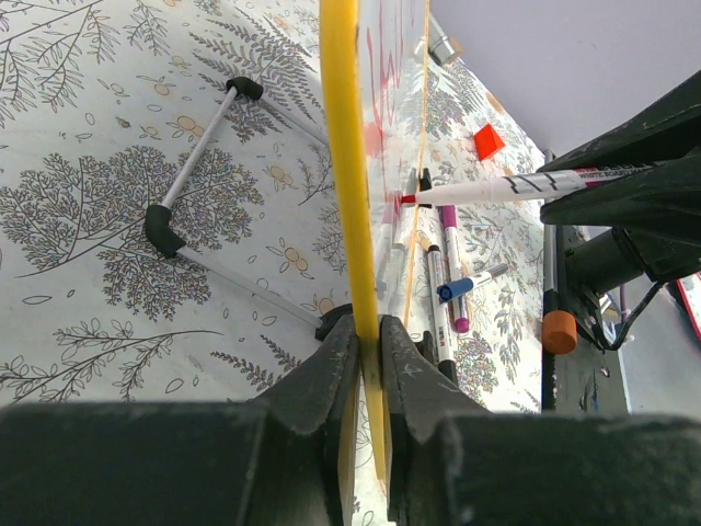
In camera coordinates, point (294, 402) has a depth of 79mm.
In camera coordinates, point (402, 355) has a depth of 105mm.
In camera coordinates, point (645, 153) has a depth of 168mm.
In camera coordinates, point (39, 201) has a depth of 198mm.
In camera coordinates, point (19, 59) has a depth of 225mm.
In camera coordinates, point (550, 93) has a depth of 733mm.
